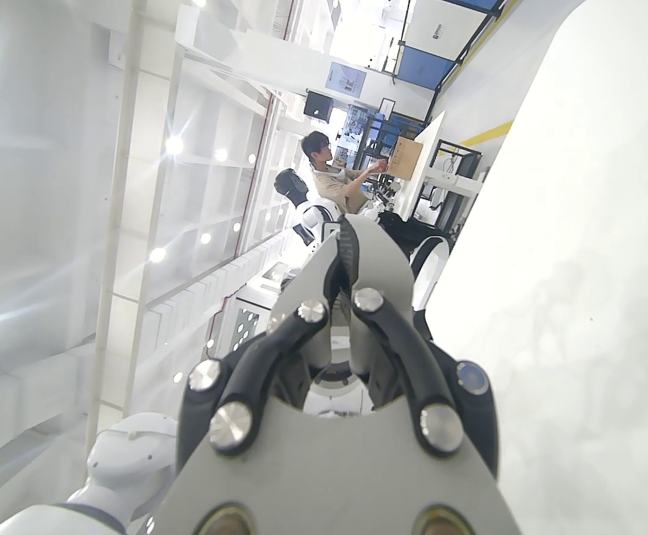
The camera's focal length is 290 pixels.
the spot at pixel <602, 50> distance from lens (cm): 27.3
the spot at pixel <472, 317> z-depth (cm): 41.5
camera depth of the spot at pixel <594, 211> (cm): 23.9
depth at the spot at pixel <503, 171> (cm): 43.5
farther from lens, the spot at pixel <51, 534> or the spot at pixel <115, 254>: spot at pixel <115, 254>
